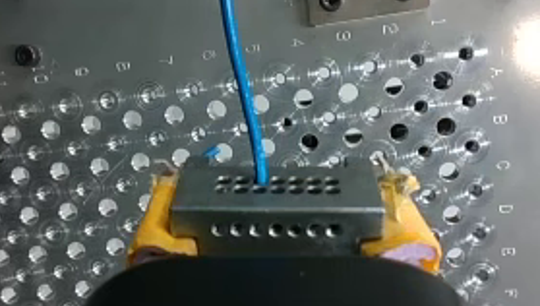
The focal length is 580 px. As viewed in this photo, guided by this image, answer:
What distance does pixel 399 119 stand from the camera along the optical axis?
0.867 feet

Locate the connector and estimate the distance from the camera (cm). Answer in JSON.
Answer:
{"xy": [271, 206], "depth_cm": 11.7}

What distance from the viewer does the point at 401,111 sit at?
0.264 m

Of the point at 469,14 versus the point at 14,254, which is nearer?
the point at 469,14

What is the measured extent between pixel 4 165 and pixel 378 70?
184 mm

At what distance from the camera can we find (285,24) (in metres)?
0.261

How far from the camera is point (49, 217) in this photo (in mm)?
288

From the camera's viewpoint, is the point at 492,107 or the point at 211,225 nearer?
the point at 211,225

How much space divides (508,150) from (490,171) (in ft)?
0.041

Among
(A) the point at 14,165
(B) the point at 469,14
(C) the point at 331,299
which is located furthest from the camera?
(A) the point at 14,165

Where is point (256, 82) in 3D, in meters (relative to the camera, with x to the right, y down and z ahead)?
(-0.006, -0.032, 0.267)

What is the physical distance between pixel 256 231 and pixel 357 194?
0.022 metres

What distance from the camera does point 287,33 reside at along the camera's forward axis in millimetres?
262

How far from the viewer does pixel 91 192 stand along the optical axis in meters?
0.283

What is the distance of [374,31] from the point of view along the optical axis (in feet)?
0.846

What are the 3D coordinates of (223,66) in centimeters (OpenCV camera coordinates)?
(-2.1, -3.9, 26.8)

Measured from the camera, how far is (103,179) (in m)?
0.281
